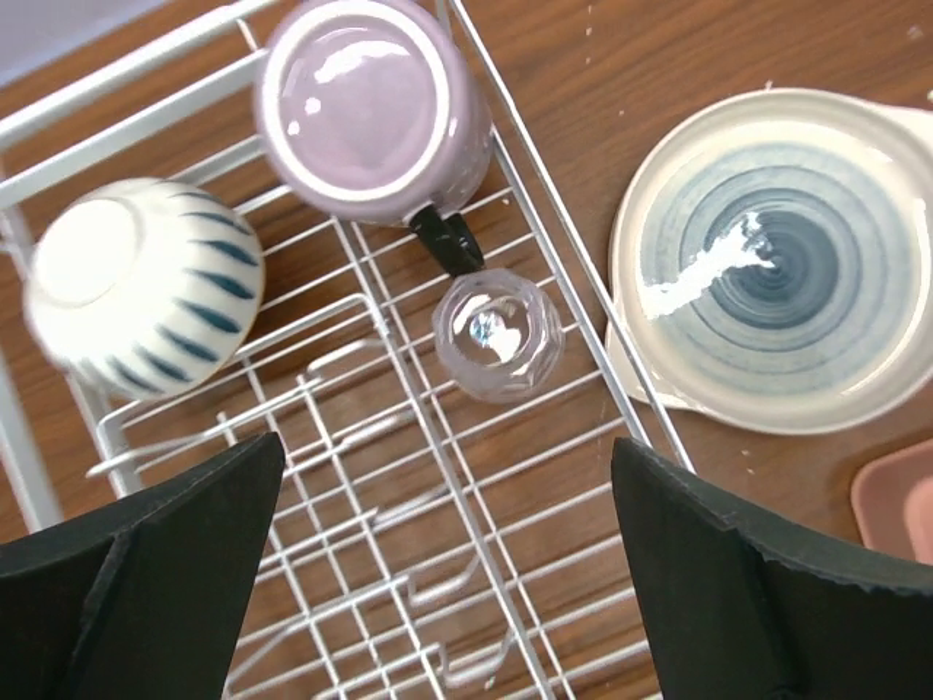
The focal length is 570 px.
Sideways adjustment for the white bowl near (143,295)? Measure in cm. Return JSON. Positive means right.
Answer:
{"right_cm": -13.4}
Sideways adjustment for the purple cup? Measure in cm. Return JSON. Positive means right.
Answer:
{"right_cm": -2.9}
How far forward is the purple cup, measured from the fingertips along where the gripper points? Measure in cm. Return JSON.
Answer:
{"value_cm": 12.4}
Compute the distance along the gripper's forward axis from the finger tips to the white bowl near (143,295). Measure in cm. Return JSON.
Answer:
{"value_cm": 10.1}
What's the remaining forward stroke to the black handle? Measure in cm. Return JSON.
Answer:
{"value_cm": 11.2}
